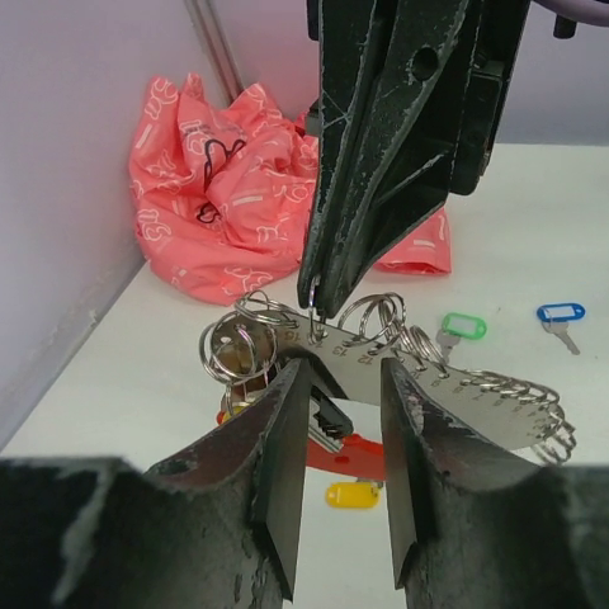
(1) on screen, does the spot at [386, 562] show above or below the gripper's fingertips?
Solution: In the 2D image, the spot at [386, 562] is below the gripper's fingertips.
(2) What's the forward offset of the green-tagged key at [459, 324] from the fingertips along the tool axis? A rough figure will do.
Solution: The fingertips would draw even with the green-tagged key at [459, 324] after a forward move of 24 centimeters.
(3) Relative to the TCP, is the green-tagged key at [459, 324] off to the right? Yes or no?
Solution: yes
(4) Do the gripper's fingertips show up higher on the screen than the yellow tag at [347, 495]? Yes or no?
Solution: Yes.
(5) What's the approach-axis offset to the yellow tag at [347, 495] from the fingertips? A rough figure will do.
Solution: The remaining forward travel before the fingers are even with the yellow tag at [347, 495] is 7 centimeters.
